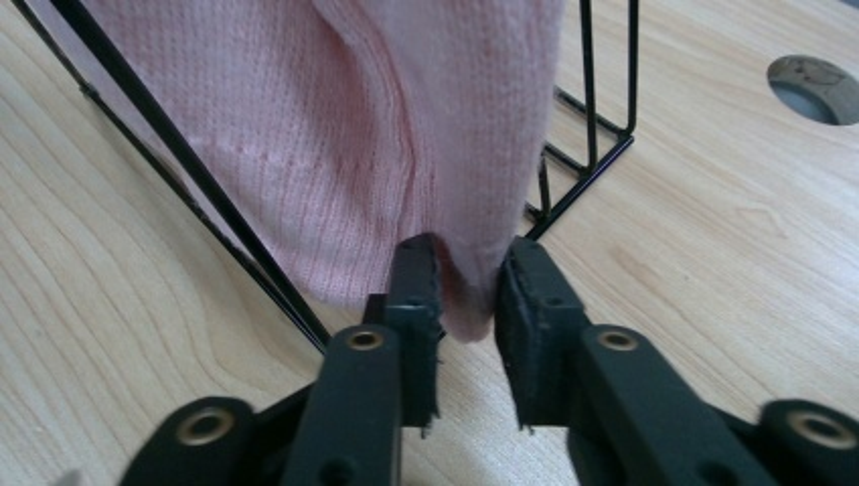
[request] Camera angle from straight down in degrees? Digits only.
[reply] 28
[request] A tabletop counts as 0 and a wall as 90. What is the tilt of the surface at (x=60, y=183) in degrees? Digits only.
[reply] 0
